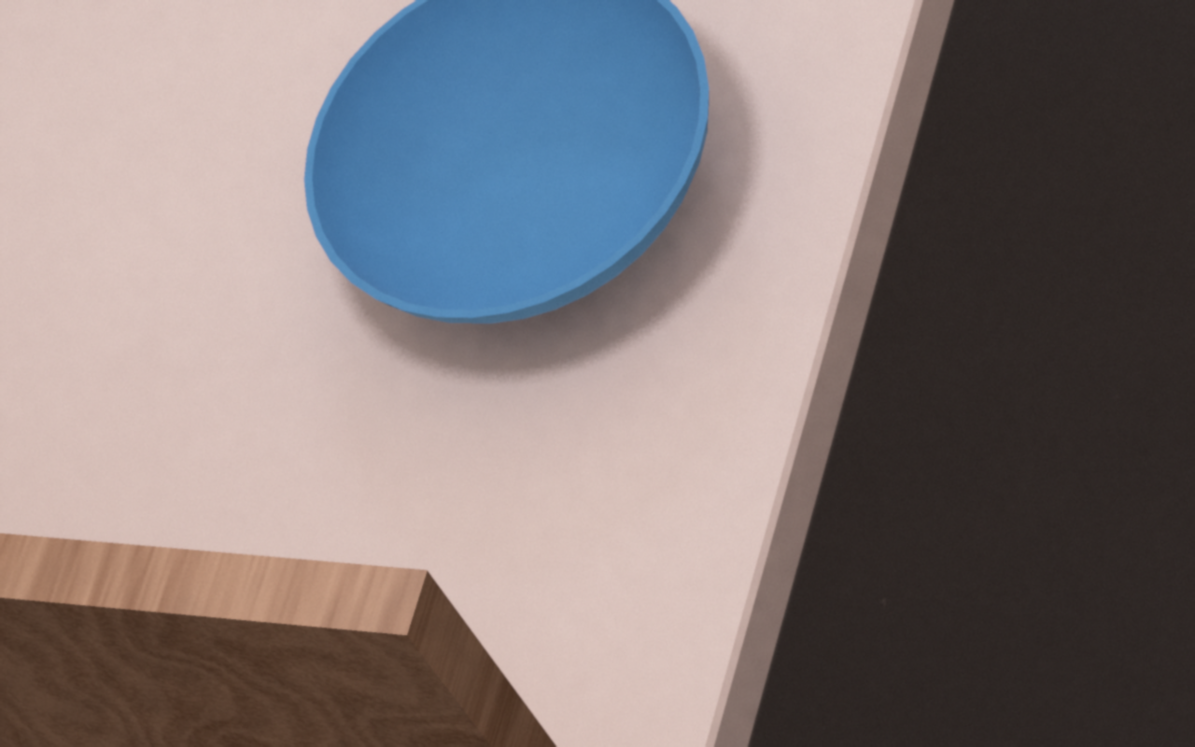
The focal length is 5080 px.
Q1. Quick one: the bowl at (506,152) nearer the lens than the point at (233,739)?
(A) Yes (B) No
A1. B

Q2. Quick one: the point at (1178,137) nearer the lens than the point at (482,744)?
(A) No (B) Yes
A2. A

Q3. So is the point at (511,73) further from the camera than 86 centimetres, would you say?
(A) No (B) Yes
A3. B

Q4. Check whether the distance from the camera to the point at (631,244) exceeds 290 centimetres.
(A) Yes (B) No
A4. B

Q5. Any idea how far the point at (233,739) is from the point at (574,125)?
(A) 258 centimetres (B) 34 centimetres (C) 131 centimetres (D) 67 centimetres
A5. B

